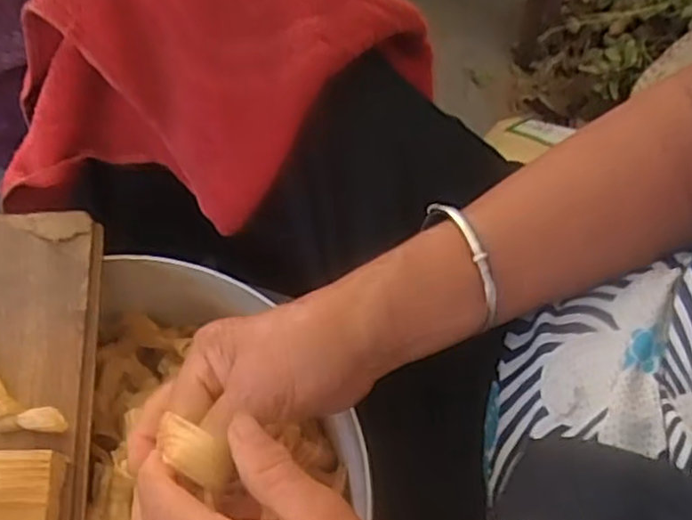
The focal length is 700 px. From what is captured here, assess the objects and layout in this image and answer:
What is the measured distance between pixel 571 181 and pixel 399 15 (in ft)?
0.494

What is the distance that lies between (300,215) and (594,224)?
0.526ft

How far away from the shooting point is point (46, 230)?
41.9 centimetres

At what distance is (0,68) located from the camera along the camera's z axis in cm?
53.9

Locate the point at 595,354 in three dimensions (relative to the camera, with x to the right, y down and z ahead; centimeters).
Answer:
(10.9, 4.4, 32.4)

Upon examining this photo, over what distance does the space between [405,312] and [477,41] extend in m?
0.726

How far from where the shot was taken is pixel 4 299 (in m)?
0.395

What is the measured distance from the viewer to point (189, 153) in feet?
1.336

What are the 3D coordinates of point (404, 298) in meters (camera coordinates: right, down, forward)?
(0.025, 0.020, 0.328)

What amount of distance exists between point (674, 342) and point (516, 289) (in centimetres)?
7.6

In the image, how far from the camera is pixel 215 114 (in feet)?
1.280

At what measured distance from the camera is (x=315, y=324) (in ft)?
1.039

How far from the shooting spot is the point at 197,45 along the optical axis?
1.275ft

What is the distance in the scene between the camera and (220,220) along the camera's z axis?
1.400 ft

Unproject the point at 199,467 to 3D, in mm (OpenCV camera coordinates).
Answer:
(-67, 95, 302)

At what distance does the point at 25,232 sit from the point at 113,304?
3.45 inches

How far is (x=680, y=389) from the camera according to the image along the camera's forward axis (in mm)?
290
